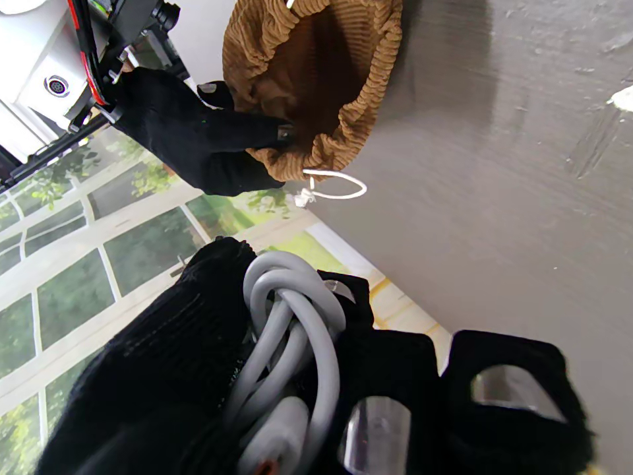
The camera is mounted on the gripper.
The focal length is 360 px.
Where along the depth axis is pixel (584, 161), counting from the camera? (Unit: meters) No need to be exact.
0.20 meters

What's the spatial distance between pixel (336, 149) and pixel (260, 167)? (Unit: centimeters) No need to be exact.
7 centimeters

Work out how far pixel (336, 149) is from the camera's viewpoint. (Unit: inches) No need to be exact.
10 inches

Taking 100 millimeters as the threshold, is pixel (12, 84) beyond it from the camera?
Yes

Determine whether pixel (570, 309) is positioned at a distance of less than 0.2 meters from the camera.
No

